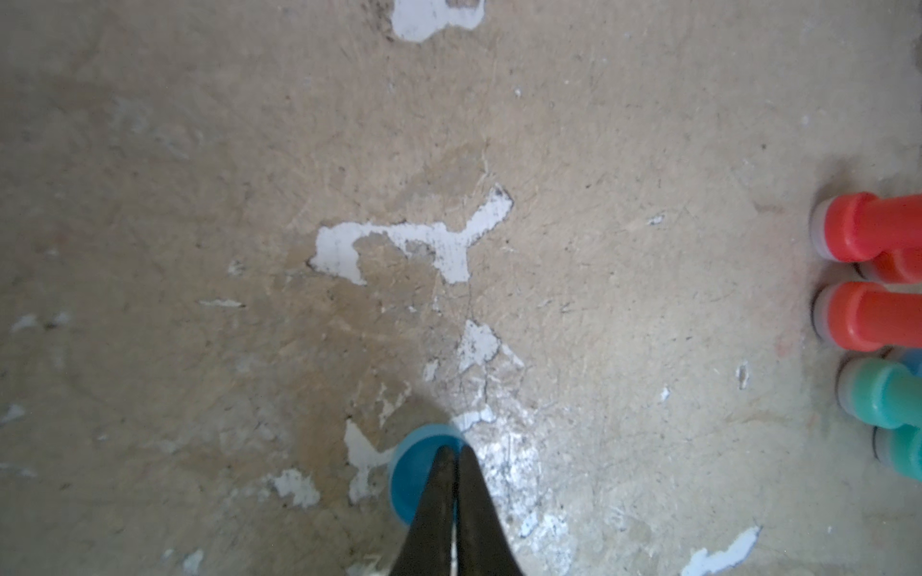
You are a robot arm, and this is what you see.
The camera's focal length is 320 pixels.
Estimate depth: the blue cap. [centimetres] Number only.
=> 8.9
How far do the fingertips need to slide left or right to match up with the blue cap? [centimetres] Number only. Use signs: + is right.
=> -1.4
